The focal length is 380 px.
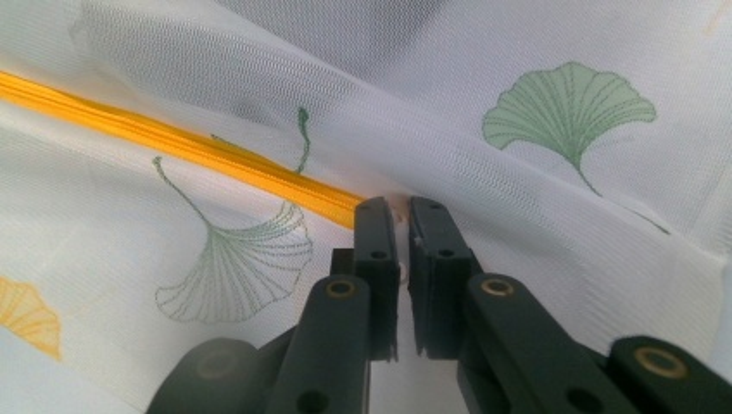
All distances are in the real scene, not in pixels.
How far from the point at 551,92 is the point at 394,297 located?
0.083m

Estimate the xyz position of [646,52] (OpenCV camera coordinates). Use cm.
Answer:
(8.3, -4.6, 11.0)

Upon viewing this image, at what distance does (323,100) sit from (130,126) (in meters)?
0.085

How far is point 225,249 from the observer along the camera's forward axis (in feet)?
0.469

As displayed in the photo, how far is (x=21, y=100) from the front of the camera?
6.34 inches

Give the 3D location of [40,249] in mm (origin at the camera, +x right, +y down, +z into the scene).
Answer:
(-147, 19, 168)

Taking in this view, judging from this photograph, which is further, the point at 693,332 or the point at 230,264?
the point at 230,264

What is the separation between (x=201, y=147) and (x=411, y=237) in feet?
0.296

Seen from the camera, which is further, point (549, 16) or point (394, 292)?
point (549, 16)

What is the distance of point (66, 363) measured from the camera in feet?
0.558

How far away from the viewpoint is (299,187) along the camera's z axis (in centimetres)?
13.4

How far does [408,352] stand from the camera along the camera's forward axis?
113 millimetres

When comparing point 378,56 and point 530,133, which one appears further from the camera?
point 378,56

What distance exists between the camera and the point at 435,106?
0.143 metres

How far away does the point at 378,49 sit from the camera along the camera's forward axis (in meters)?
0.151

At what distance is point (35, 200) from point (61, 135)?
0.036 metres

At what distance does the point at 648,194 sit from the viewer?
0.346 feet

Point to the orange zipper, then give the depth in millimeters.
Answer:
(175, 140), 143 millimeters
